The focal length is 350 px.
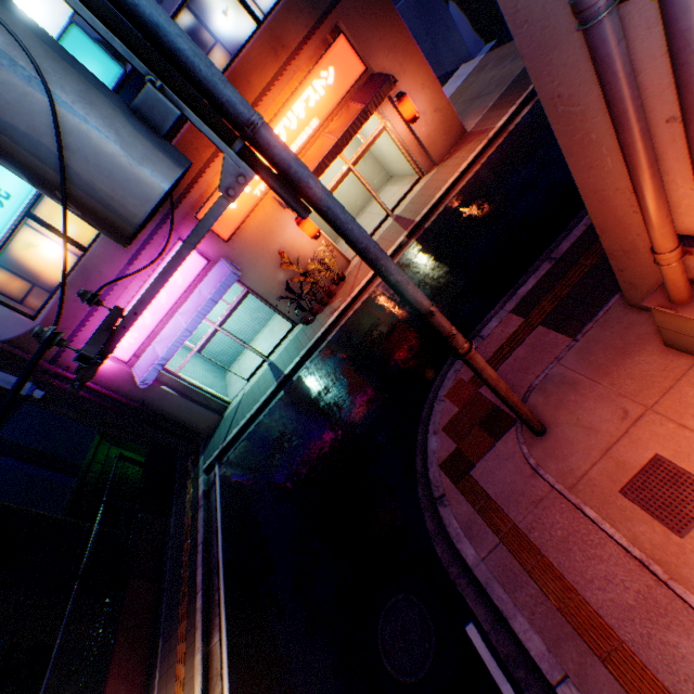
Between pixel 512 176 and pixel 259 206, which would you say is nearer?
pixel 512 176

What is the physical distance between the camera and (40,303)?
10922mm

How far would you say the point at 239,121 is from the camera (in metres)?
2.44

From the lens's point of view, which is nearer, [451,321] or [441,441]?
[441,441]

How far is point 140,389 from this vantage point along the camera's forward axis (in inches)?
490

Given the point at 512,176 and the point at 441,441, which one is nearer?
the point at 441,441

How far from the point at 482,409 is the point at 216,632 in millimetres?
7953

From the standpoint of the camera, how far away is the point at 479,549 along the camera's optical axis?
502 cm

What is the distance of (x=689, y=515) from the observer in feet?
12.4

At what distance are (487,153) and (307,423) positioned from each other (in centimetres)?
1044

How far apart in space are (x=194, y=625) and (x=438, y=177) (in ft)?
49.8

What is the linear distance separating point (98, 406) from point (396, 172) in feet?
48.5

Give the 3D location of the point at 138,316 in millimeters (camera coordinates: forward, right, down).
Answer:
(2752, -1655, -245)

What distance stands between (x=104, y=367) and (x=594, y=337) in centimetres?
1366

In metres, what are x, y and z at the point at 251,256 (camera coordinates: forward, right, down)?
(12.22, -3.38, -3.19)

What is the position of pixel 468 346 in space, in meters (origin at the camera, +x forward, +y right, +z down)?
(4.05, 1.42, -0.01)

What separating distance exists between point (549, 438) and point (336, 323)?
26.5 feet

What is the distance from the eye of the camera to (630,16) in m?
2.51

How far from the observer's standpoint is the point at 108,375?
1188 cm

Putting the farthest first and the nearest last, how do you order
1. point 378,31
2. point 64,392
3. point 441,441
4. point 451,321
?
point 64,392 → point 378,31 → point 451,321 → point 441,441

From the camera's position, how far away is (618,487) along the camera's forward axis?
4328 millimetres

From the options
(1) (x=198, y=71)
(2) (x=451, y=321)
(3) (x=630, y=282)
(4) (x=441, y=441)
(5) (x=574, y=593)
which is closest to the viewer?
(1) (x=198, y=71)

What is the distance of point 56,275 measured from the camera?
10.8 m
